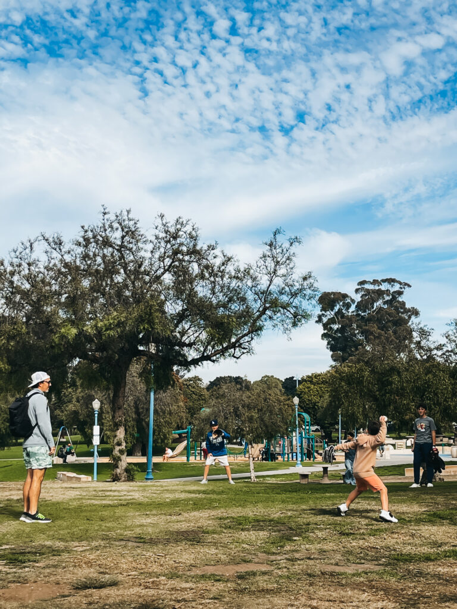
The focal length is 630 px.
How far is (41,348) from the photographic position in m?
22.7

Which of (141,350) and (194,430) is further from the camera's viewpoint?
(194,430)

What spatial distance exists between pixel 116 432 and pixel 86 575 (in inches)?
728

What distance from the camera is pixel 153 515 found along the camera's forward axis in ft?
30.9

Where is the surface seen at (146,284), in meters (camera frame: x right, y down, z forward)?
(-3.03, -0.74, 23.27)

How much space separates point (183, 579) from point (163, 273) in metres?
18.7

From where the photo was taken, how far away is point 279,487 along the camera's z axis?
1546cm

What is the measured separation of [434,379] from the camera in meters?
36.0

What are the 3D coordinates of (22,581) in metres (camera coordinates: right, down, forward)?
(-1.71, 2.31, 5.22)

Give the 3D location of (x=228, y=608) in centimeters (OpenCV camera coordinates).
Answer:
(0, 214, 441)

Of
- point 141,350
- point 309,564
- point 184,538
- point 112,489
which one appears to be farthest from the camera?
point 141,350

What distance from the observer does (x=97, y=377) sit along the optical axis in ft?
81.9

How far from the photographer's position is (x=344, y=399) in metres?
37.8

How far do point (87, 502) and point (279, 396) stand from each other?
142ft

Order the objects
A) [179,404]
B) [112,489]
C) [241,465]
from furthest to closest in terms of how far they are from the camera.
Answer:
[179,404] → [241,465] → [112,489]

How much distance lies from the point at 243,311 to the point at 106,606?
19.5 m

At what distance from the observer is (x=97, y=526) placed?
27.3ft

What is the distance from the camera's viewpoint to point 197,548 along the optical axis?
665 centimetres

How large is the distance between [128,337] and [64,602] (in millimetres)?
18680

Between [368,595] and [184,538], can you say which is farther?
[184,538]

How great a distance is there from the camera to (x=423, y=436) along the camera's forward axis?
13.6 m

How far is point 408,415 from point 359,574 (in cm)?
3214
